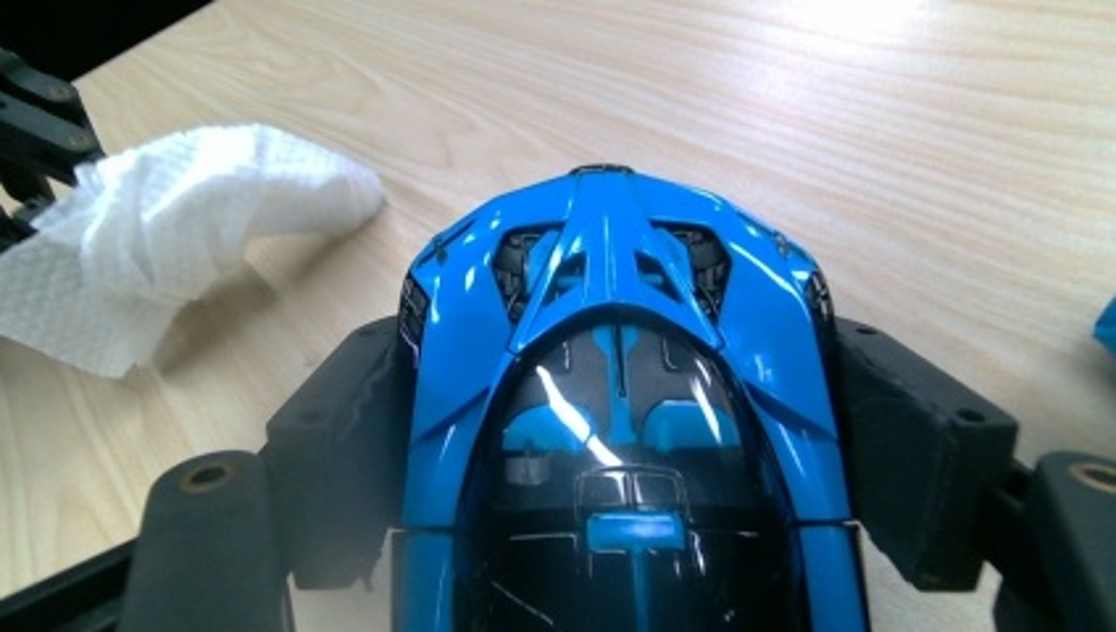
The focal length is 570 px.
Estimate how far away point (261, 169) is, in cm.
17.3
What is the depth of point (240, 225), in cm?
17.3
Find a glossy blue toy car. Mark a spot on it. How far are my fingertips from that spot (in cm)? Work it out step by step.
Where the fingertips would meet: at (601, 359), depth ~ 11.2 cm
Glossy blue toy car: at (625, 501), depth ~ 6.7 cm
Forward = object depth - fingertip depth = 6.7 - 11.2 = -4.5 cm
Right of the fingertips ~ -0.1 cm
Down from the fingertips ~ 1.3 cm
Straight-line distance = sqrt(forward**2 + right**2 + down**2) = sqrt((-4.5)**2 + (-0.1)**2 + 1.3**2) = 4.7 cm
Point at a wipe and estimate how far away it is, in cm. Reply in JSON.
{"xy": [146, 233], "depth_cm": 16.0}
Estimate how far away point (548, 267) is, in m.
0.077
